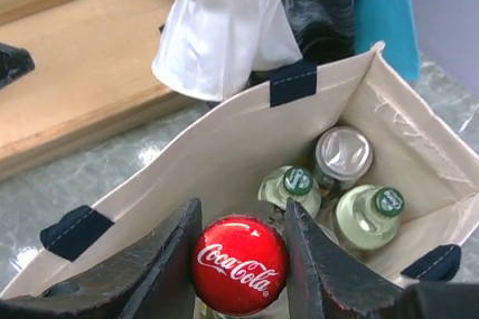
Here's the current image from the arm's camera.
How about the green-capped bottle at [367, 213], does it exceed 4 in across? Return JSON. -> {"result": false}
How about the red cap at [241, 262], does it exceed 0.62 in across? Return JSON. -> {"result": true}
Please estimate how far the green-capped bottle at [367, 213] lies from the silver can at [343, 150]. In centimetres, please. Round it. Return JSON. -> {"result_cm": 6}
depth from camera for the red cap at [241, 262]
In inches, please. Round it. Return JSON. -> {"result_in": 5}
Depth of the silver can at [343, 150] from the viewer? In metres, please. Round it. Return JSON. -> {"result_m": 0.42}
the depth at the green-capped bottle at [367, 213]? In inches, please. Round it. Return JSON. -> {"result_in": 16}
